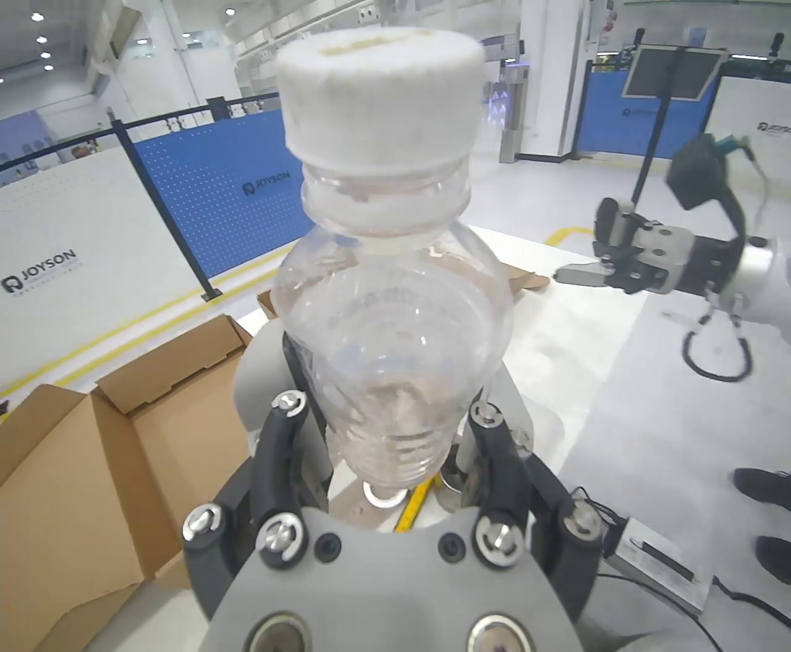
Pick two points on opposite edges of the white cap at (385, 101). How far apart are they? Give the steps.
True size ≈ 3.8 cm
Edges: (281, 101), (480, 101)
Size in pixels = 480 - 281 = 199 px
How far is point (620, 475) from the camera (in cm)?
95.4
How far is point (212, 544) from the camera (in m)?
0.064
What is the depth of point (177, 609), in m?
0.265
